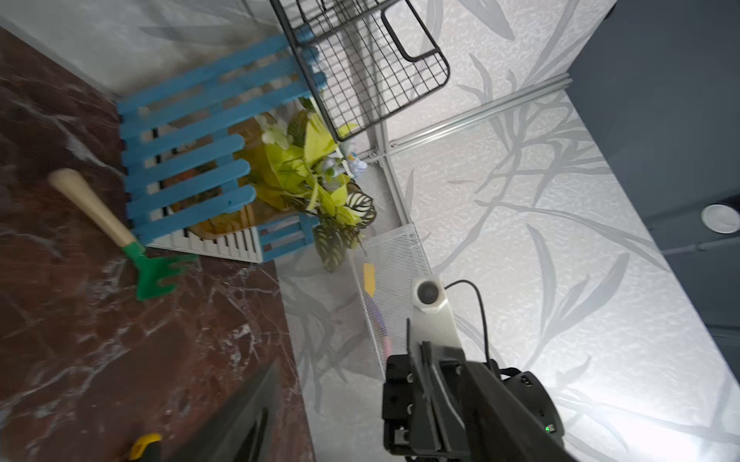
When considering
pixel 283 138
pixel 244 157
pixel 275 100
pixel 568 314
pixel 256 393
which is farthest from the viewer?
pixel 568 314

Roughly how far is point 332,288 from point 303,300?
91 millimetres

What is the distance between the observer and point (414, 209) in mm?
756

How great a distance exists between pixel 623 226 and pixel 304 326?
2.877 feet

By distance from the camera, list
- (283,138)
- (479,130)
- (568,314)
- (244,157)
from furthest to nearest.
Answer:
(479,130)
(568,314)
(283,138)
(244,157)

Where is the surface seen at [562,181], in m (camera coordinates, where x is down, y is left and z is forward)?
(-0.126, -0.533, 0.714)

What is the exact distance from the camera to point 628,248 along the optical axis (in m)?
0.652

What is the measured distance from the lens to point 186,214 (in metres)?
0.324

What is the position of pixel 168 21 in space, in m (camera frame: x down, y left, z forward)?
(-0.260, 0.267, 0.346)

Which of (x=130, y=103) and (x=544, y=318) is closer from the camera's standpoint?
(x=130, y=103)

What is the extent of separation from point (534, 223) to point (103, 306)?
85.4 cm

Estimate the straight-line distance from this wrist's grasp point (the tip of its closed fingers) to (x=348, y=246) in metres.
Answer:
0.306

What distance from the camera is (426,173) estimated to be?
0.771 m

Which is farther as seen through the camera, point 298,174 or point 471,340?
point 471,340

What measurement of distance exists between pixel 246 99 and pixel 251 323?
0.386 metres

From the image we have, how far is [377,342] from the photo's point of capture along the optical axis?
581 millimetres

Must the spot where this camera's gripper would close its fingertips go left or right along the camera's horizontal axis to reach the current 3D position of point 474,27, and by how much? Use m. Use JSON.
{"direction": "right", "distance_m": 0.209}

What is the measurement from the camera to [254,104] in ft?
1.118

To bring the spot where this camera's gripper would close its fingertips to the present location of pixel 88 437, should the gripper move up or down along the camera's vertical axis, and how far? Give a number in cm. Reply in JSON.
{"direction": "down", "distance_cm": 12.4}

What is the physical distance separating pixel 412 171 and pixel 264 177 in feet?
1.650

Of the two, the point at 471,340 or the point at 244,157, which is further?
the point at 471,340

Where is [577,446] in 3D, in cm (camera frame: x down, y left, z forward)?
(46.3, -47.7, 59.1)

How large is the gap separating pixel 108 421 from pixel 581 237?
0.926m

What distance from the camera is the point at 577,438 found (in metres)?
0.594

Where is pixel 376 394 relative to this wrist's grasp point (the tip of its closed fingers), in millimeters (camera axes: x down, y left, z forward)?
(348, -21, 574)

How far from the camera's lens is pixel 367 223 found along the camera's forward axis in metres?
0.457

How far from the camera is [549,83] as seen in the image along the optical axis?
2.465 ft
